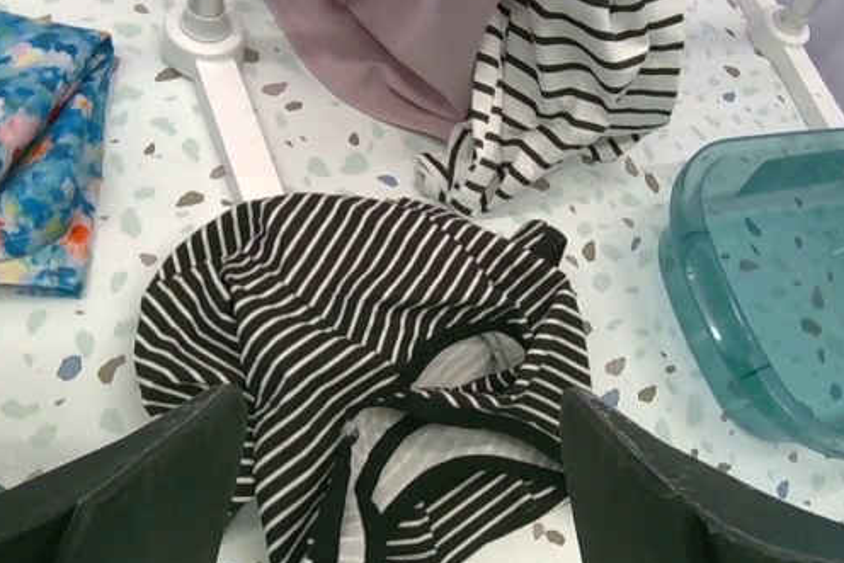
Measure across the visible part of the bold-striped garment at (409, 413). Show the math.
Actual span: about 24.4 cm
Opposite edges: (279, 197), (486, 541)
Apparent span = sqrt((486 - 279)^2 + (541 - 197)^2) = 401 px
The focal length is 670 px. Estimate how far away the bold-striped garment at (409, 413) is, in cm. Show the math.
Distance = focal length * actual span / apparent span = 670 * 24.4 / 401 = 40.8 cm
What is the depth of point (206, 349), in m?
0.367
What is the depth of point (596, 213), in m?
0.550
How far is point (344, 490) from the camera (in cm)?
31.4
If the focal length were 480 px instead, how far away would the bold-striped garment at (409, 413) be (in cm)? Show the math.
Distance = focal length * actual span / apparent span = 480 * 24.4 / 401 = 29.2 cm
